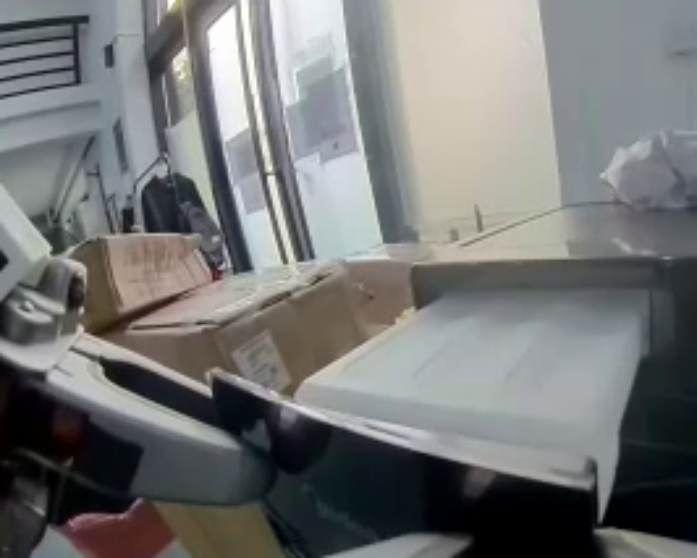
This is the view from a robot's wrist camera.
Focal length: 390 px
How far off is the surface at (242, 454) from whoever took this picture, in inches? The surface at (242, 454) is at a depth of 6.4 in.
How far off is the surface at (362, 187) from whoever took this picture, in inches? The surface at (362, 187) is at a depth of 79.3 in.
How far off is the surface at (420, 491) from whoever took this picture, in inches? The surface at (420, 491) is at a depth of 4.2 in.
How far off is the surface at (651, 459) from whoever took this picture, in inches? The surface at (651, 459) is at a depth of 7.7 in.
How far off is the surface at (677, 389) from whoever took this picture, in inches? The surface at (677, 389) is at a depth of 7.0 in.
